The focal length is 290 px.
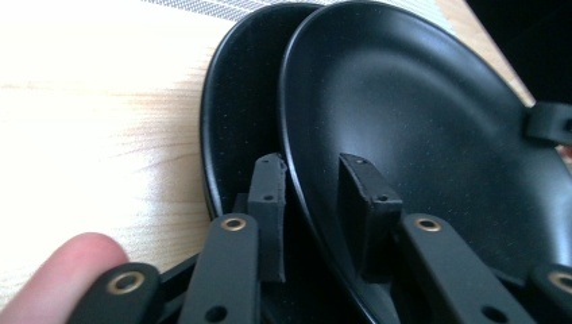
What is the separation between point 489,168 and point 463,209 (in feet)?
0.14

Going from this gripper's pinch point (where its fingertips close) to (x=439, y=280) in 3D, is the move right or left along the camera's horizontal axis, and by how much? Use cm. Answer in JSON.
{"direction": "right", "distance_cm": 1.8}

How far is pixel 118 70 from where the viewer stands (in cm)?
13.0

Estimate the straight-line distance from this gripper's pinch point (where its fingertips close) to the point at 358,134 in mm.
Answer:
69

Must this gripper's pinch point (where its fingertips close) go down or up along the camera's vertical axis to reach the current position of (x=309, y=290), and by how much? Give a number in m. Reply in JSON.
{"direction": "down", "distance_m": 0.031}

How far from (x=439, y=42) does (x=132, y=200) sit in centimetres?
21.1

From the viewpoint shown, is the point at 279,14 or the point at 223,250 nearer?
the point at 223,250

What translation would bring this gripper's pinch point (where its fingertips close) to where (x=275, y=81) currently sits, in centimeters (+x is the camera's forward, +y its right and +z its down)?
(1.8, -1.4, -4.4)

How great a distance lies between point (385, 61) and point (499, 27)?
1215 millimetres

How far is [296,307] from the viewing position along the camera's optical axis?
82 millimetres

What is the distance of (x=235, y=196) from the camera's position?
88 mm

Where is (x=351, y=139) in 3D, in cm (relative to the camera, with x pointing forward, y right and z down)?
(16.5, 3.7, -1.3)

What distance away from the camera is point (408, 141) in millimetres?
187

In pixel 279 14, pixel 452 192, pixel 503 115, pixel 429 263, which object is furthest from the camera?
pixel 503 115

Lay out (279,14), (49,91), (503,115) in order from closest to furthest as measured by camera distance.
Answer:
(49,91) → (279,14) → (503,115)

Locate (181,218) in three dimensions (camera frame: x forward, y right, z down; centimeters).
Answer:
(11.7, -4.2, 2.2)

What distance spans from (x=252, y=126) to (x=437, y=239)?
6.9 centimetres

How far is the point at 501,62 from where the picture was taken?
0.50 m

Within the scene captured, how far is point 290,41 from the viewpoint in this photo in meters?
0.13

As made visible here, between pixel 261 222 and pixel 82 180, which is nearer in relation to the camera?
pixel 261 222

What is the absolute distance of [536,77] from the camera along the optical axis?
1017 millimetres

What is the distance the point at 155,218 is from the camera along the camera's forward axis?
0.11 meters

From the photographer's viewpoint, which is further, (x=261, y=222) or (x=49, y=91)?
(x=49, y=91)

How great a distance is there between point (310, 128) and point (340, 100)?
0.131ft

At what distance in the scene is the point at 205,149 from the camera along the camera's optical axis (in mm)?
91

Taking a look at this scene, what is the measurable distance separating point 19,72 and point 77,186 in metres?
0.05

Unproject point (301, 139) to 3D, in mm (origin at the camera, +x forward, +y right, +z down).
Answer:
(120, 6, -9)
